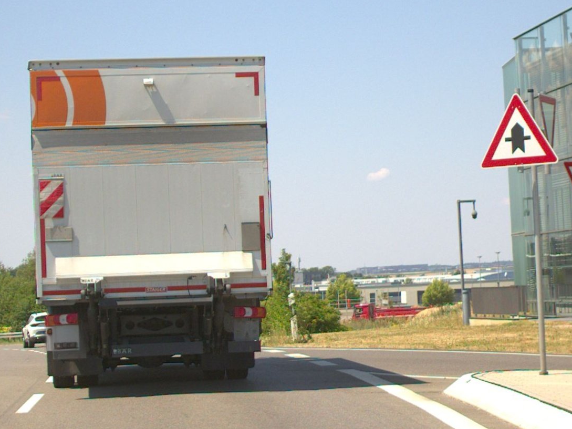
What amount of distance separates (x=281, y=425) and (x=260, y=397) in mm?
3453

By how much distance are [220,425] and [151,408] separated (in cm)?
237

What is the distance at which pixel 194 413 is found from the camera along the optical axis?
56.6 ft

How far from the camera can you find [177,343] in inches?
766

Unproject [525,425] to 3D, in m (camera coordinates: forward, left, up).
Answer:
(14.86, -1.98, -1.73)

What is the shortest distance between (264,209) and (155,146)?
1.32 meters

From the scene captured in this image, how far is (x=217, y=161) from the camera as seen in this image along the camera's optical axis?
18937 mm

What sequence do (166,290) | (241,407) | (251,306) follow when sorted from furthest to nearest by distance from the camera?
1. (251,306)
2. (166,290)
3. (241,407)

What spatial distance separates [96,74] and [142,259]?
1.99m

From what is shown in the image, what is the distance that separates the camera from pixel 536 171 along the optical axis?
1822 cm

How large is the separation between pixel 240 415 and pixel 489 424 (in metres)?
2.78

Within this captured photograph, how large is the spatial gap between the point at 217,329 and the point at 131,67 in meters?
2.95

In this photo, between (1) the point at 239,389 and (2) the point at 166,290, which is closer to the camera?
(2) the point at 166,290

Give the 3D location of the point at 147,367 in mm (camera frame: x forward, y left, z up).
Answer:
(21832, 1673, -1842)

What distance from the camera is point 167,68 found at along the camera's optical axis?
62.2 ft

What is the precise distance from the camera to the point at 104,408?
18.4 meters

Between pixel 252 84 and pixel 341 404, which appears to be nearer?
pixel 341 404

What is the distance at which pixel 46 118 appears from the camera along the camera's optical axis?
1871cm

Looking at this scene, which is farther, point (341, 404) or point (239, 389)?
point (239, 389)

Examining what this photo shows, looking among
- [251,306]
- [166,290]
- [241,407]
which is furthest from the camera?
[251,306]

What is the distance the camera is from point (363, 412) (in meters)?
16.7

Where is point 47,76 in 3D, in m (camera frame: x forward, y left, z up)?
(18.63, 2.46, 1.41)

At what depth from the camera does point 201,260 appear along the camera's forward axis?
62.0 feet
